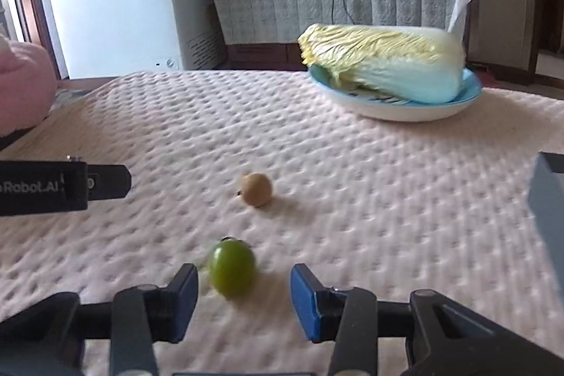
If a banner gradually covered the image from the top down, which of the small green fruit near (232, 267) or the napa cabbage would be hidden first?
The napa cabbage.
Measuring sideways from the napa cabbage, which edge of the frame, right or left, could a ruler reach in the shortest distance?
Right.
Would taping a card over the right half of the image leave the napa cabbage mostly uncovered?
No.
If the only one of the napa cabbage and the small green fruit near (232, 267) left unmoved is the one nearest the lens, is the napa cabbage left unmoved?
No.
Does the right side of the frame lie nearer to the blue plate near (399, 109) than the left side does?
Yes.
